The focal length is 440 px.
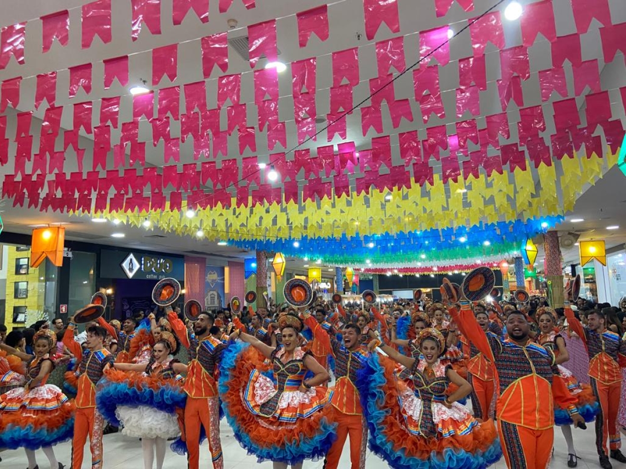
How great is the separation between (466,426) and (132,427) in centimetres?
329

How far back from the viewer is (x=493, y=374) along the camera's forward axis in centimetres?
585

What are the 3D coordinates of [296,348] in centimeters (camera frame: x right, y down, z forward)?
(-17, 118, 459)

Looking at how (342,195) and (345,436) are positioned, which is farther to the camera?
(342,195)

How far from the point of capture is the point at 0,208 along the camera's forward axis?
9.28m

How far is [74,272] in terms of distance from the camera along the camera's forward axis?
15.3 m

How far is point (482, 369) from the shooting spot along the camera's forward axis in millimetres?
5833

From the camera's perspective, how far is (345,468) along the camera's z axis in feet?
16.8

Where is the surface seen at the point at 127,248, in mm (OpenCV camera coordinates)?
(-7317, 555, 17465)

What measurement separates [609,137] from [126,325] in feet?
25.9

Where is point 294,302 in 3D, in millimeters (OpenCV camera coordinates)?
(-289, 1054, 6836)

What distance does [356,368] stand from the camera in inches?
170

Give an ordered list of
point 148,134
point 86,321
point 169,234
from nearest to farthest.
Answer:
point 86,321 → point 148,134 → point 169,234

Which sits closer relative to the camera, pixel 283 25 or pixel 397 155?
pixel 283 25

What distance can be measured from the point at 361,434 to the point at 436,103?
3.28 meters

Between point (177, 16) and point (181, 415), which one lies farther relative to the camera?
point (181, 415)

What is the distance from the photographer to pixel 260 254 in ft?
60.5

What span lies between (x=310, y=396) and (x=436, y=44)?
3341 millimetres

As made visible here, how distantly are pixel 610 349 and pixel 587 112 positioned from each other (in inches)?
110

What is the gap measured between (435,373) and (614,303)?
2285cm

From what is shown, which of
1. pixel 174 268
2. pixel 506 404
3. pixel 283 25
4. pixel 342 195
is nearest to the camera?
pixel 506 404

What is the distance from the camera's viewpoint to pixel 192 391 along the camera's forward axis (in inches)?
183

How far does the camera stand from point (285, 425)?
155 inches
